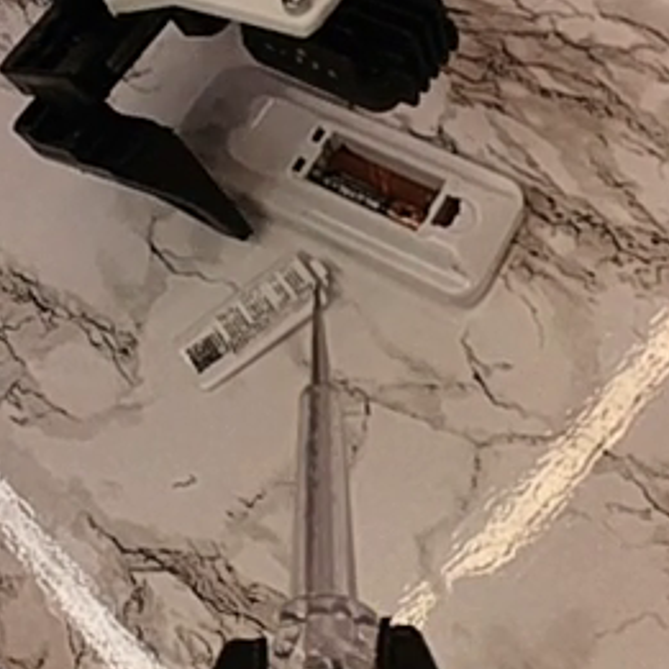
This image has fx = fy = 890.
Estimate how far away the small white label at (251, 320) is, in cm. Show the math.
True span ≈ 5.9 cm
Edge pixels: (190, 365), (323, 270)
Apparent span = sqrt((323 - 190)^2 + (365 - 270)^2) = 163 px
Distance from the camera = focal length * true span / apparent span = 890 * 5.9 / 163 = 32.2 cm
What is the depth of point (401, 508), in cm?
27.9
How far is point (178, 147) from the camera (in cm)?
27.2
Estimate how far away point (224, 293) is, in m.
0.322
